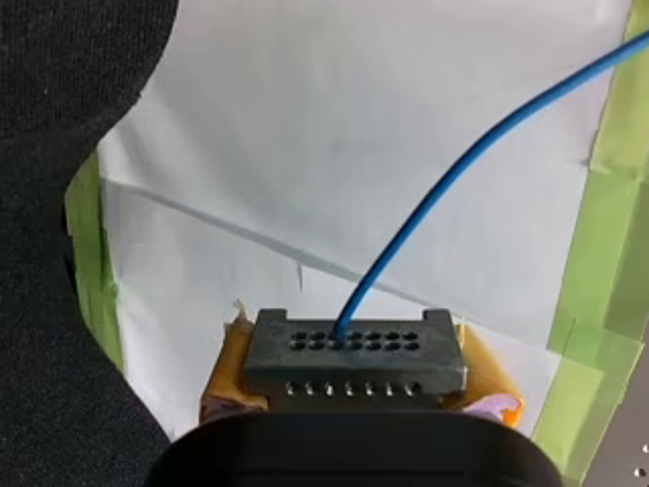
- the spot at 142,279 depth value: 54.2 cm
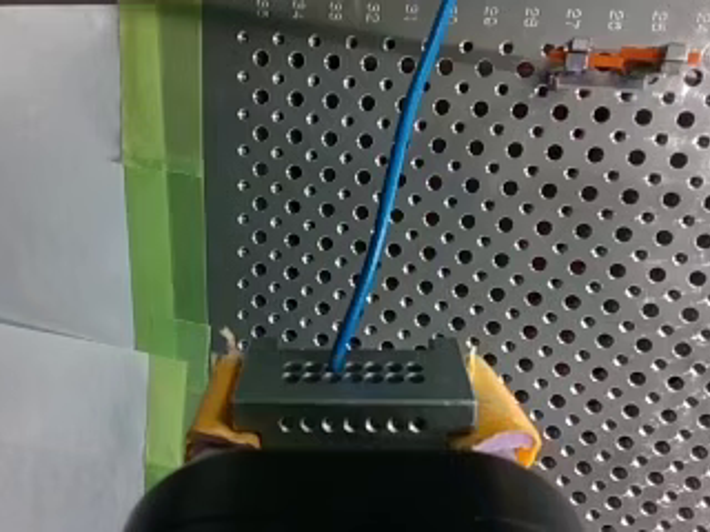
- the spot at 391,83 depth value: 36.2 cm
